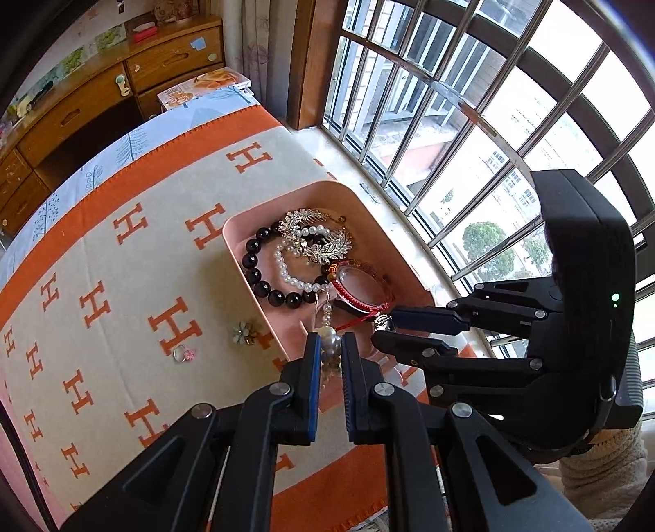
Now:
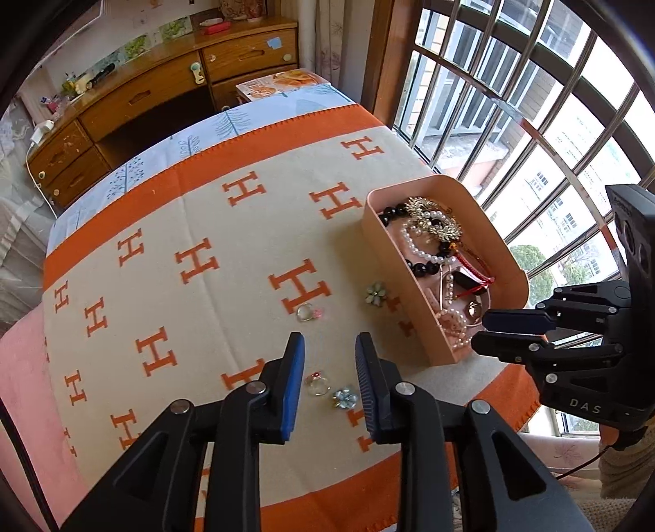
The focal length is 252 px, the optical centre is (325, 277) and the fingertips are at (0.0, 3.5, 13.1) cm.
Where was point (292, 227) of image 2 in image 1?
[167, 263]
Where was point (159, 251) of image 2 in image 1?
[68, 295]
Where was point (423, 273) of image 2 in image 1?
[298, 303]
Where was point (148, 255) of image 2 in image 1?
[62, 300]
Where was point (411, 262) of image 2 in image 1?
[282, 292]
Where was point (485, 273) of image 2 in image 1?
[379, 296]
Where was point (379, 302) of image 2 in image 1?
[246, 341]
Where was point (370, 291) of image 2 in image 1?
[237, 329]
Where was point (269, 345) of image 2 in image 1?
[154, 386]
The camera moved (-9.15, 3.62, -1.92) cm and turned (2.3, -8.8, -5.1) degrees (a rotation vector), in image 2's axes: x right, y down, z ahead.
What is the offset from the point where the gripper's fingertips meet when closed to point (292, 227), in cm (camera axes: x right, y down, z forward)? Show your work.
In image 1: (167, 263)
Lens distortion: too large to triangulate
Depth by eye ≈ 27.0 cm
Right of the camera ≈ -3.7 cm
Down from the camera ≈ -5.5 cm
Offset = (right, down, depth) − fingertips = (-3.7, -5.5, 27.0) − (0.0, 3.5, 13.1) = (-3.7, -9.0, 13.9) cm
Between the fingers? no
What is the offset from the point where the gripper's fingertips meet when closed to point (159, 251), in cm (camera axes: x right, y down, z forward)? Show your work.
In image 1: (68, 295)
Lens distortion: too large to triangulate
Depth by eye ≈ 25.6 cm
Right of the camera ≈ -20.2 cm
Down from the camera ≈ -3.2 cm
Offset = (right, down, depth) − fingertips = (-20.2, -3.2, 25.6) − (0.0, 3.5, 13.1) = (-20.2, -6.7, 12.5) cm
Between the fingers? no
